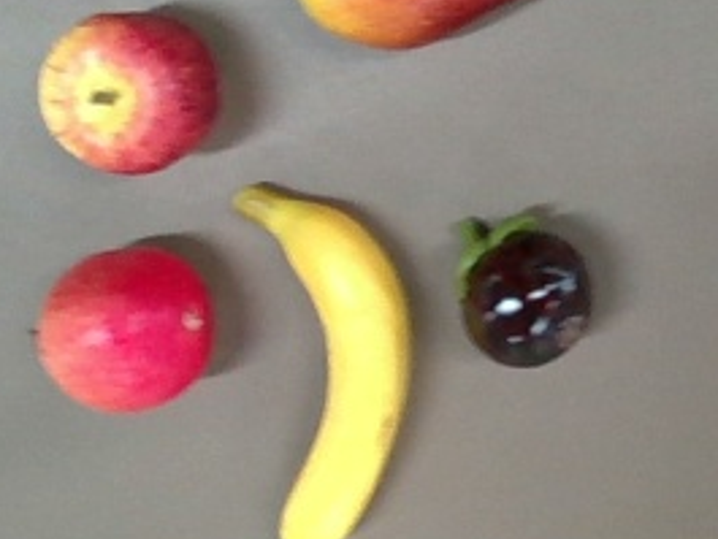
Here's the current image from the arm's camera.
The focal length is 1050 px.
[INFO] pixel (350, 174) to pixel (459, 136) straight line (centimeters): 6
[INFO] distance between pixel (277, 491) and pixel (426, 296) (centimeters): 14
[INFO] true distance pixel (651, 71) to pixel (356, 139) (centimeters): 14
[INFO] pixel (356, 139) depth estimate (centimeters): 50
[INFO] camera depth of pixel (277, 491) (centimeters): 56
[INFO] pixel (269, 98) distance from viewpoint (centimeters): 50
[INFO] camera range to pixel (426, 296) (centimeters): 51
